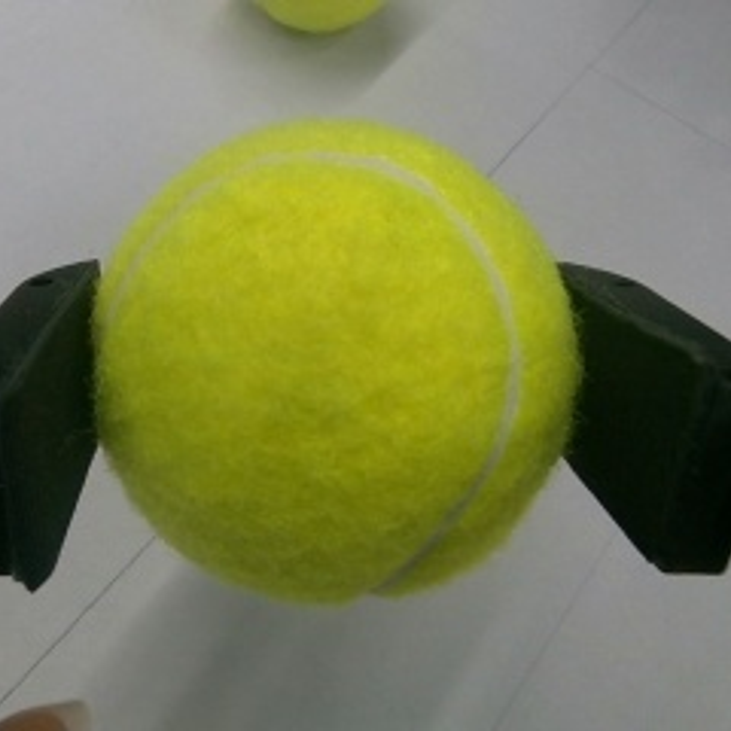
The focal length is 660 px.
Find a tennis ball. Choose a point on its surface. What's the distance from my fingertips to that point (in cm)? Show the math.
Where the fingertips would meet: pixel (309, 337), depth ~ 10.8 cm
Tennis ball: pixel (336, 336), depth ~ 7.9 cm
Forward = object depth - fingertip depth = 7.9 - 10.8 = -2.9 cm
Right of the fingertips ~ 0.2 cm
Down from the fingertips ~ 0.1 cm
Straight-line distance = sqrt(forward**2 + right**2 + down**2) = sqrt((-2.9)**2 + 0.2**2 + 0.1**2) = 2.9 cm
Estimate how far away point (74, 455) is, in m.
0.095
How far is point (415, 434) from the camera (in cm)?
8.0
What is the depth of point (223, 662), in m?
0.157
